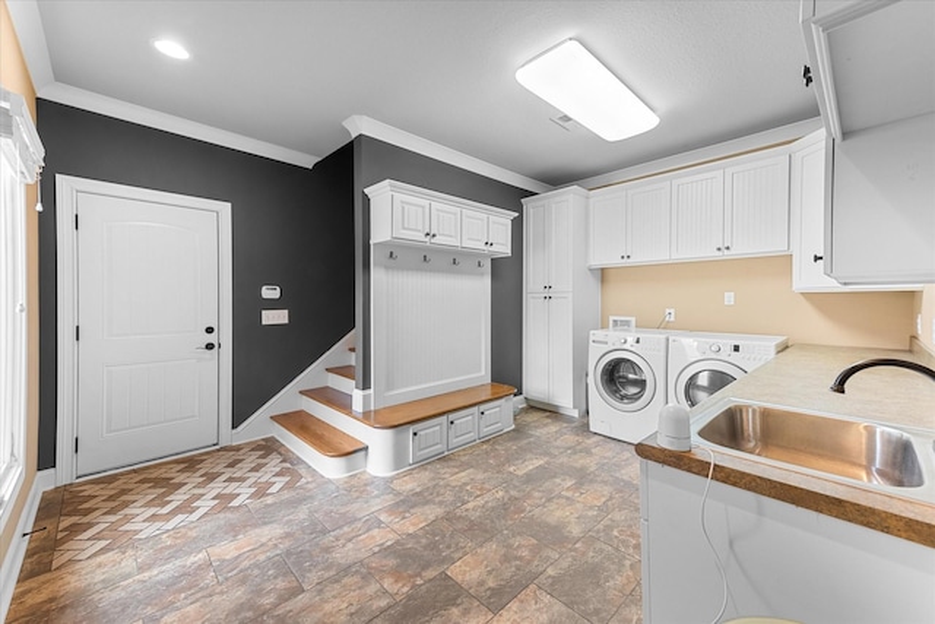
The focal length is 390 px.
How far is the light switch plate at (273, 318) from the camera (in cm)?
365.2
